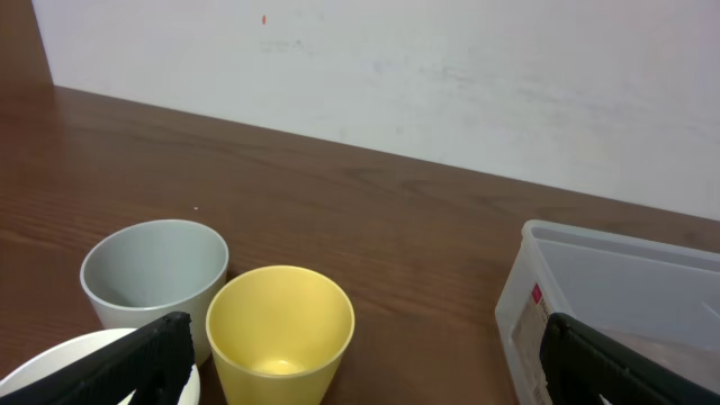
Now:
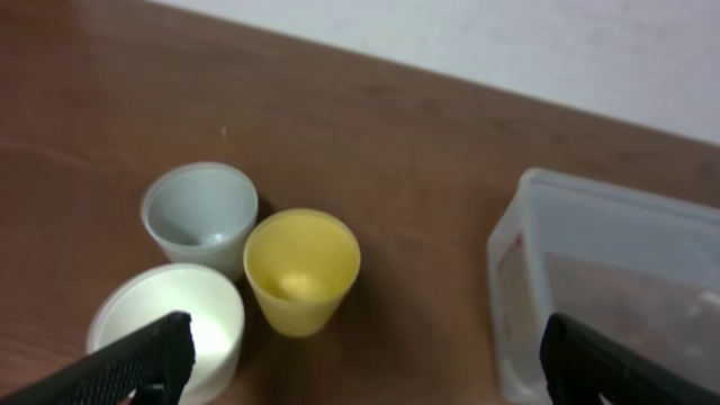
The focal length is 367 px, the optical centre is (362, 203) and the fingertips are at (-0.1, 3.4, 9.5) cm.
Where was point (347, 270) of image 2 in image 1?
[338, 332]
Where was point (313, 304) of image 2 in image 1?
[294, 375]
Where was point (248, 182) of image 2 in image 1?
[219, 238]
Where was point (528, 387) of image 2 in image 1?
out of view
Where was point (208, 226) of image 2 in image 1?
[162, 289]
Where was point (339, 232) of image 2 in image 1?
[327, 287]
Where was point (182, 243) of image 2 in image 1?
[126, 305]
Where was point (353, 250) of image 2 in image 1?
[346, 308]
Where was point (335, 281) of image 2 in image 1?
[323, 350]
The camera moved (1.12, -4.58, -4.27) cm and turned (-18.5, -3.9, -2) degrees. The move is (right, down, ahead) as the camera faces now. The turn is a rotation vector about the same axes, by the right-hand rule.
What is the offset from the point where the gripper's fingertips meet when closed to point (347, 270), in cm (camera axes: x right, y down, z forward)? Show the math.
In image 1: (338, 332)
Lens distortion: small
Without the rotation = (338, 332) rotated by (18.5, 3.9, 2) degrees = (362, 208)
Disparity in y = 208 - 270 = -62 px
Pixels from centre = 208 - 203 = 5 px
Depth = (focal length * move down - pixels from centre * move ahead) / disparity = (367 * (-4.58) - 5 * (-4.27)) / (-62) = (-1680.86 - (-21.35)) / (-62) = -1659.51 / (-62) = 26.8 cm
Right of the camera = (x - centre x) * depth / focal length = (347 - 362) * 26.8 / 367 = -1.1 cm
Down from the camera = (y - centre y) * depth / focal length = (270 - 203) * 26.8 / 367 = 4.9 cm
Offset = (right, down, depth) - fingertips = (-1.1, 4.9, 26.8) - (-0.1, 3.4, 9.5) = (-1.0, 1.5, 17.3) cm
Between the fingers? no
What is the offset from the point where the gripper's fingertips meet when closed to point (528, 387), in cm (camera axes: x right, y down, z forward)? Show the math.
In image 1: out of view, so can't triangulate
Depth: about 28.8 cm
Right of the camera: about 13.1 cm
Down from the camera: about 14.7 cm
Offset = (right, down, depth) - fingertips = (13.1, 14.7, 28.8) - (-0.1, 3.4, 9.5) = (13.2, 11.3, 19.3) cm
Between the fingers? no
